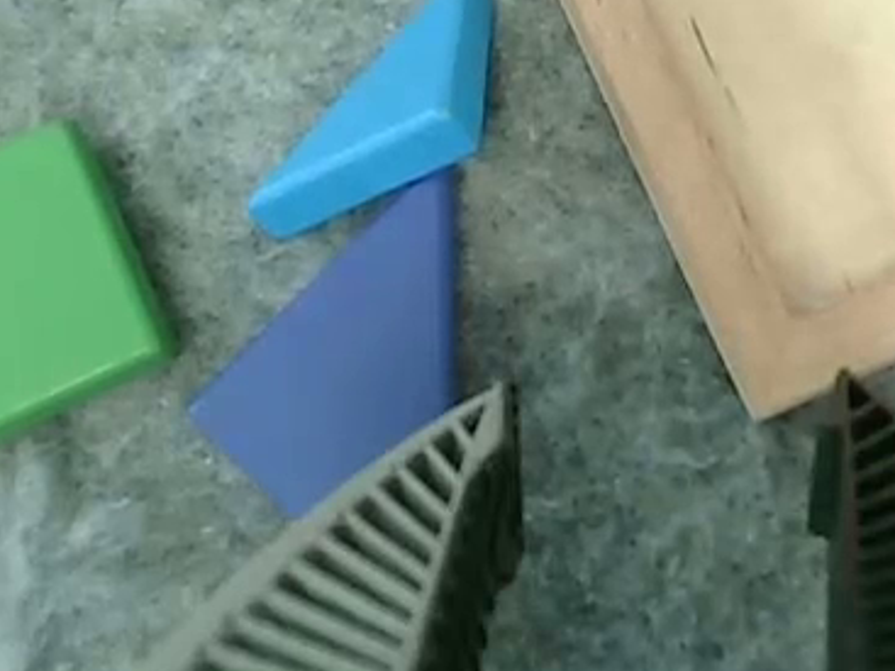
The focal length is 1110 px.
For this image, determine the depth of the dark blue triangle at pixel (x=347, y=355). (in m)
0.149m

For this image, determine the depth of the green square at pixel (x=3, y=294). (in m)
0.145m

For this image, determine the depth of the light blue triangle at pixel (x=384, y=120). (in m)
0.152m

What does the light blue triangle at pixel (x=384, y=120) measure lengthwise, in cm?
3.9cm

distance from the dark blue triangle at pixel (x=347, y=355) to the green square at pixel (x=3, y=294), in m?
0.044m

